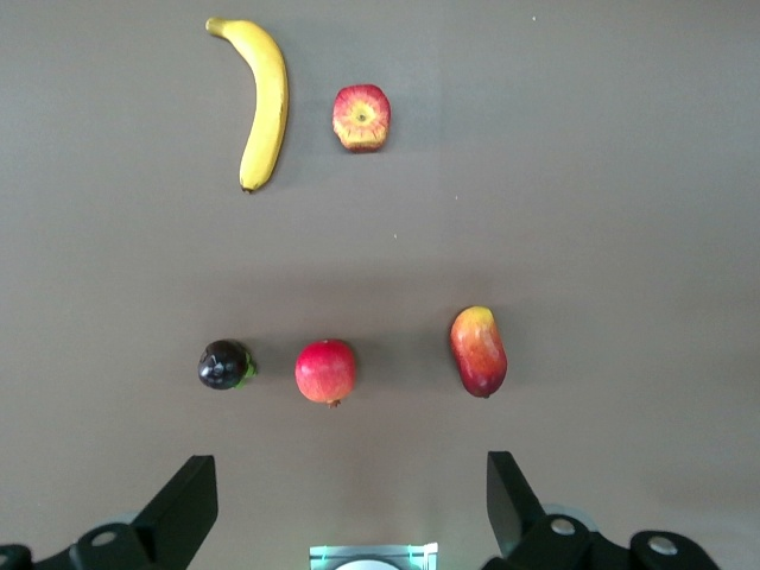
From the image, the width of the red fruit at [325, 365] is estimated at 73 millimeters.
Along the camera's viewing axis, the banana is 498 millimeters out.
For the apple at [362, 107], the width is 61 millimeters.
